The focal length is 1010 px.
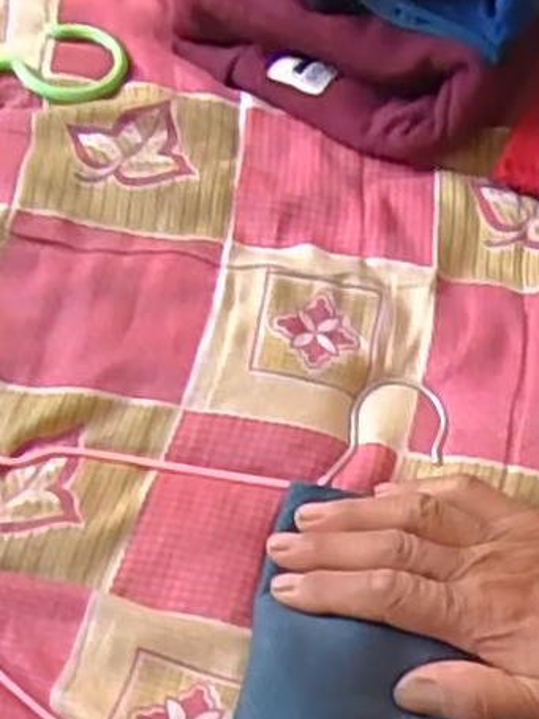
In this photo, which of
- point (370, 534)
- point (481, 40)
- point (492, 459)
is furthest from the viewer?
point (481, 40)

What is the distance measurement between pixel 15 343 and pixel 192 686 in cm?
17.9

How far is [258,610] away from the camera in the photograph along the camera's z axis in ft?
1.28

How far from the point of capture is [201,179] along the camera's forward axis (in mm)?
525

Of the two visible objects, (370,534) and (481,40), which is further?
(481,40)

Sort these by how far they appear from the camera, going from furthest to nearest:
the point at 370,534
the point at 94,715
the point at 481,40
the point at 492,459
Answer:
the point at 481,40 > the point at 492,459 > the point at 370,534 > the point at 94,715

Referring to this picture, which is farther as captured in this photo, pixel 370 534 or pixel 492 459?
pixel 492 459

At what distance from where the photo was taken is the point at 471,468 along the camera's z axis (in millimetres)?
443

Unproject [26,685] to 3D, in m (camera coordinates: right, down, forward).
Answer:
(-0.092, 0.123, 0.370)

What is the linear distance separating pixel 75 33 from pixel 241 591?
334 mm

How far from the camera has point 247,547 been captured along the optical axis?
412mm

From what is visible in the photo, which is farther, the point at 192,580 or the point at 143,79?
the point at 143,79

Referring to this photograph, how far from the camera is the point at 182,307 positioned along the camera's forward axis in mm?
479

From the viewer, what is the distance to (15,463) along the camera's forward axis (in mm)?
432

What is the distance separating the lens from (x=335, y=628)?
380 mm

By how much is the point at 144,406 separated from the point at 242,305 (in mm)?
72

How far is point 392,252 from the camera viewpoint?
0.51m

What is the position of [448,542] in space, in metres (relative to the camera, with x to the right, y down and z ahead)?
(0.072, 0.074, 0.400)

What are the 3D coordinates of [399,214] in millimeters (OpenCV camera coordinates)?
(65, -70, 524)

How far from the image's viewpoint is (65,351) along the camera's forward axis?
18.11 inches

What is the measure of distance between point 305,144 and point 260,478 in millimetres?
201

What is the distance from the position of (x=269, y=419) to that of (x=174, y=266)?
3.71 inches

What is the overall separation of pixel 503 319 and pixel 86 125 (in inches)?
9.13
